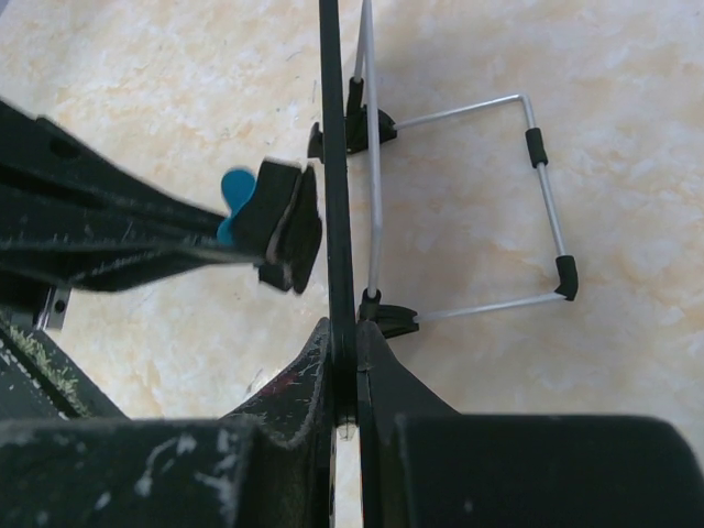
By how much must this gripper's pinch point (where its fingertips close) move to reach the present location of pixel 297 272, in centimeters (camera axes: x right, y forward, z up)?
(-2.4, 5.7, 1.8)

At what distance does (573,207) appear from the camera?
0.29 metres

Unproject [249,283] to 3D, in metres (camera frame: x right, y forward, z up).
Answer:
(-0.085, 0.398, -0.016)

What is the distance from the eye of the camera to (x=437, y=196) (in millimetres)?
341

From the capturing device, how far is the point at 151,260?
19.7 cm

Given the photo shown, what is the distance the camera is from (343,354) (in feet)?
0.37

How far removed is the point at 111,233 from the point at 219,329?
0.24m

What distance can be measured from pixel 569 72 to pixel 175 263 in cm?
28.7

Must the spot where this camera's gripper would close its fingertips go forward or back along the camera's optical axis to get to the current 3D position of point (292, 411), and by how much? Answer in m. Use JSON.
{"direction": "back", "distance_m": 0.070}

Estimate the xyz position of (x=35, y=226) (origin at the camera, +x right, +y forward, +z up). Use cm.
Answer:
(-10.1, 15.4, 1.2)

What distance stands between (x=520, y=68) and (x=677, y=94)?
102mm

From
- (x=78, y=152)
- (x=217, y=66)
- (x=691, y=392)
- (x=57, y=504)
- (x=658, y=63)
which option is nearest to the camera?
(x=57, y=504)

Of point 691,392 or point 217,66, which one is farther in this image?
point 217,66

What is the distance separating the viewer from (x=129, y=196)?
0.17 m

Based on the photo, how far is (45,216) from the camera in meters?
0.16

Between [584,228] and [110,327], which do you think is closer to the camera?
[584,228]

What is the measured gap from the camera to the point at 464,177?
1.101ft

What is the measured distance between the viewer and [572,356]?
0.27 meters

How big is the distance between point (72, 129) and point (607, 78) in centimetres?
59.7

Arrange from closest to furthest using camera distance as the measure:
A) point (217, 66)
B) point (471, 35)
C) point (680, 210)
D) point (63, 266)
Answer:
point (63, 266) → point (680, 210) → point (471, 35) → point (217, 66)

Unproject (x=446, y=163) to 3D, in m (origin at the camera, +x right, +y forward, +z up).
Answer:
(0.069, 0.346, 0.073)

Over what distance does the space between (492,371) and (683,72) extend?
0.725 feet

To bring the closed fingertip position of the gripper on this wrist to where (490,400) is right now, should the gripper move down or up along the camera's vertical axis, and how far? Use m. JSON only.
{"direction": "down", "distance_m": 0.062}

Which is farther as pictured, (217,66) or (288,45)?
(217,66)

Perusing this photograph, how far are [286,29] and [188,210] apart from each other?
1.171ft

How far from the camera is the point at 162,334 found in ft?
1.40

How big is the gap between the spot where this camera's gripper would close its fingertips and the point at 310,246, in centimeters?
6.5
